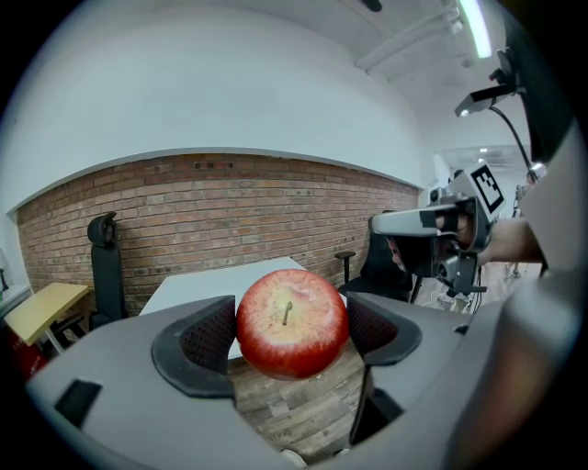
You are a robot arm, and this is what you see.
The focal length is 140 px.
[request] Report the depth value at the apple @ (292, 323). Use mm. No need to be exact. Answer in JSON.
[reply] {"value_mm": 75}
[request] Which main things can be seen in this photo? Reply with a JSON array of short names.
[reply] ["apple", "gripper", "white table", "brick wall", "black office chair", "wooden floor", "ceiling light", "black and white square marker"]
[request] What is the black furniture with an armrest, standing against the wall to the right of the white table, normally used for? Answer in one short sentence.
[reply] It is normally used for sitting on.
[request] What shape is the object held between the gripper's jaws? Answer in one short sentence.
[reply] It is round, roughly like a ball.
